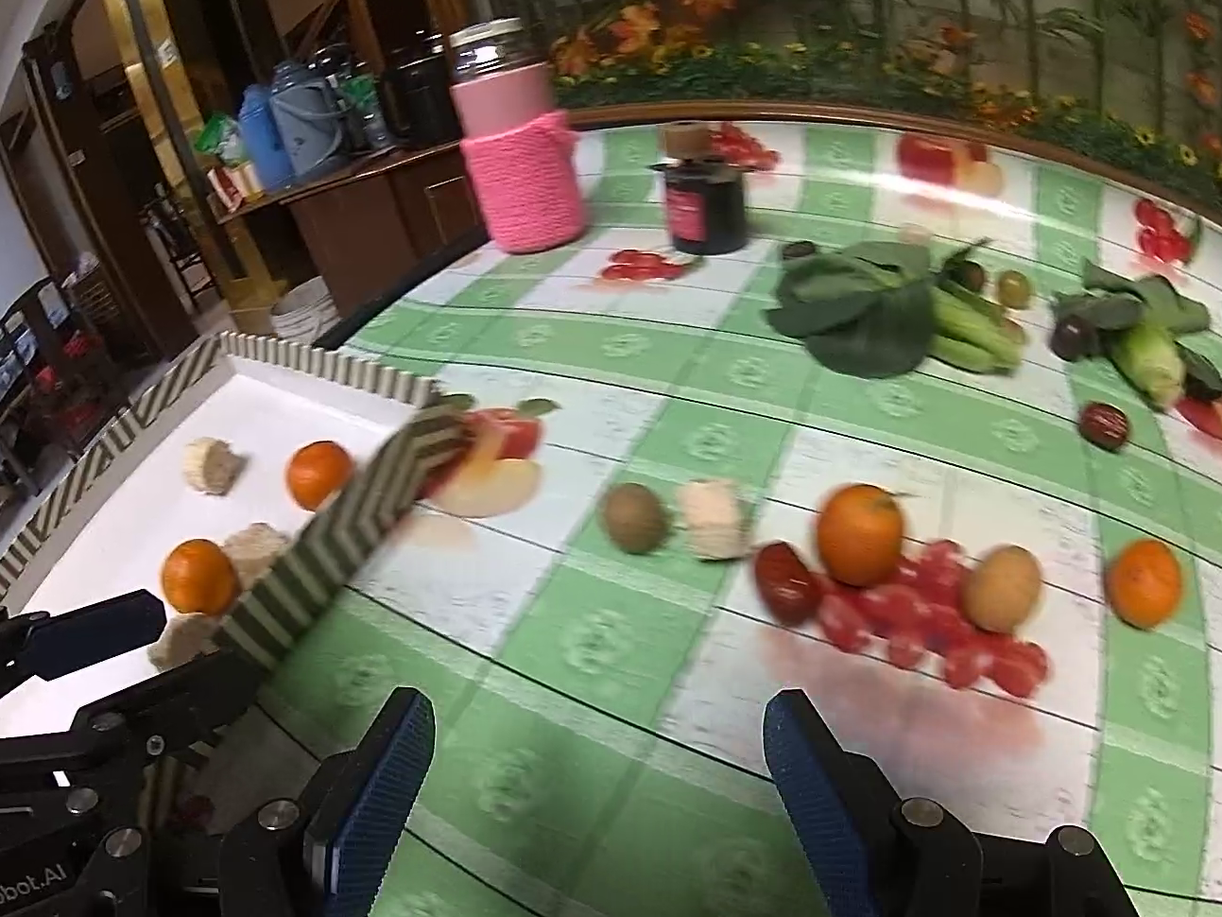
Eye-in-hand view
1. Give me a length estimate for the beige chunk at (x=709, y=502). Measure in millimeters. A rough figure will do. Say it as you would aloud.
Twenty-five millimetres
2. is the beige chunk at (x=709, y=502) thinner than 30 millimetres across
Yes or no?
Yes
